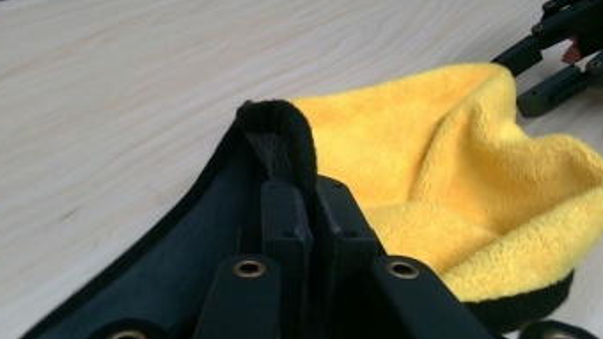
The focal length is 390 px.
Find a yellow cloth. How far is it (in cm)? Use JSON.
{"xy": [490, 203], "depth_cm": 22.9}
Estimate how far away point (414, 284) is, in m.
0.07
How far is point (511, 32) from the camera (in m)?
0.39
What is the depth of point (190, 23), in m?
0.35
